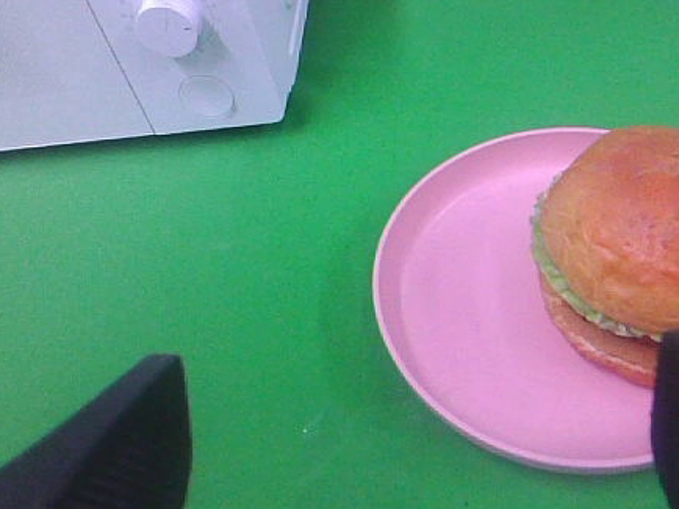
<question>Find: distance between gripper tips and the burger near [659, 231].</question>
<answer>8.9 inches</answer>
